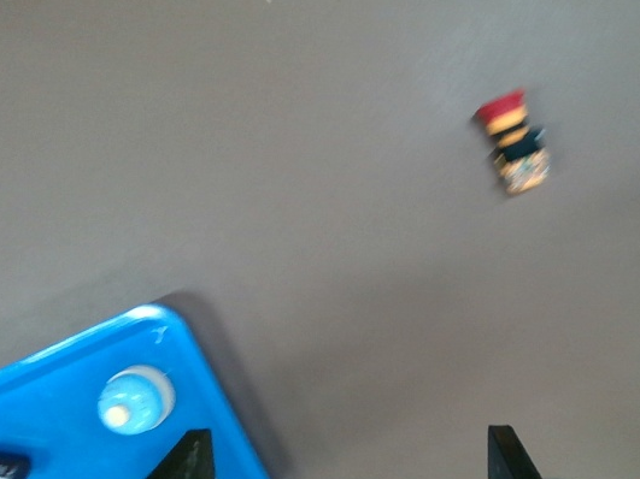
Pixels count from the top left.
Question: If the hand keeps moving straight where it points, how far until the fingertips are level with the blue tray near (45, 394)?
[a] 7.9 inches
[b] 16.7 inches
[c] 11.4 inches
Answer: c

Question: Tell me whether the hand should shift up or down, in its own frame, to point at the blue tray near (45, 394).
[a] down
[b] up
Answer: a

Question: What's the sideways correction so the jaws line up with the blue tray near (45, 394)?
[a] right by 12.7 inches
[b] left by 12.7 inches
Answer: b

